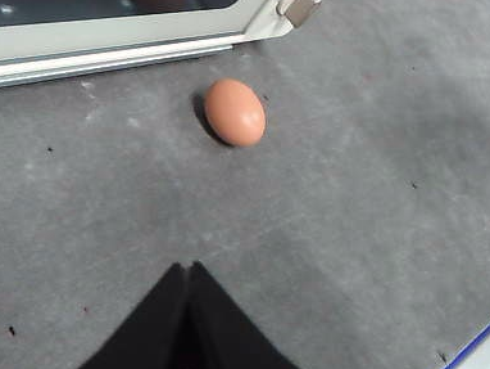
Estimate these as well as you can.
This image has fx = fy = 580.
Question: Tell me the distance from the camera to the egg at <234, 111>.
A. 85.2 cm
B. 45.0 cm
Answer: B.

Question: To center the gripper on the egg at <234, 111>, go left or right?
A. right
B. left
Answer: A.

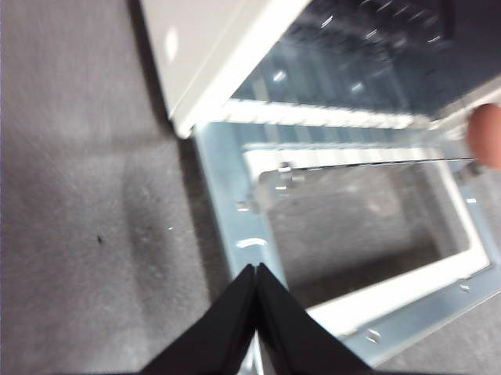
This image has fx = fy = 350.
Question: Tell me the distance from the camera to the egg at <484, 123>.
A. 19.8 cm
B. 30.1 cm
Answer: B.

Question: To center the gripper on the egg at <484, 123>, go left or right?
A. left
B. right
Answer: B.

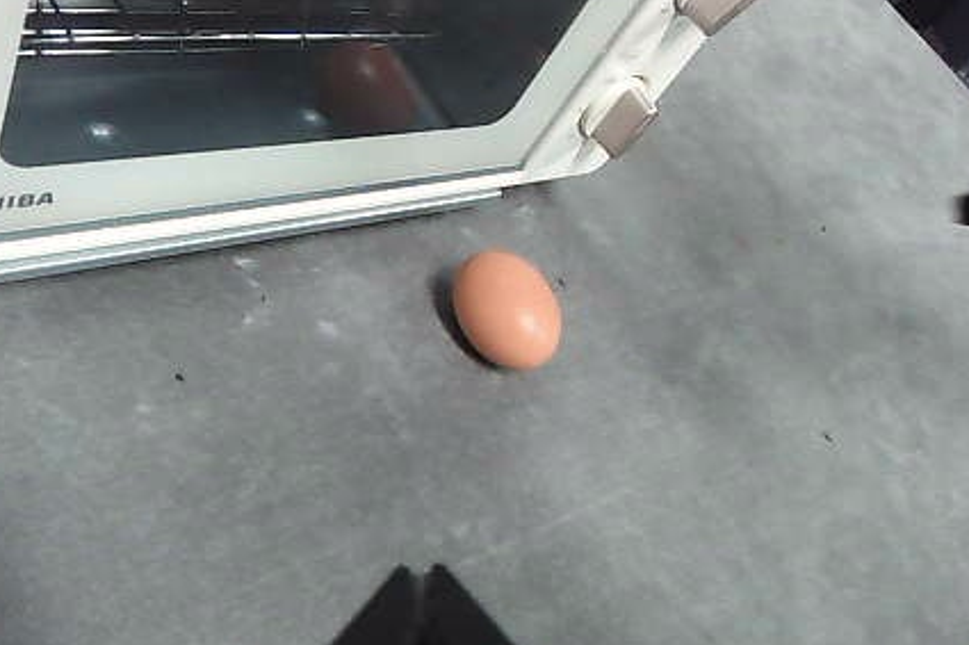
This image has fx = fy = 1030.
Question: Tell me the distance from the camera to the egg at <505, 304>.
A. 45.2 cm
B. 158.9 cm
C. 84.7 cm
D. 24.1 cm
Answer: A.

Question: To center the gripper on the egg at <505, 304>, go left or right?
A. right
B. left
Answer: A.

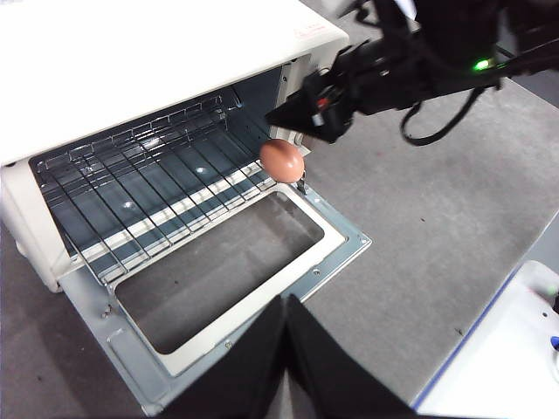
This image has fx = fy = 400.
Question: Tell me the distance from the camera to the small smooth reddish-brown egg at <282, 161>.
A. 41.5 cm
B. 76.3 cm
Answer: A.

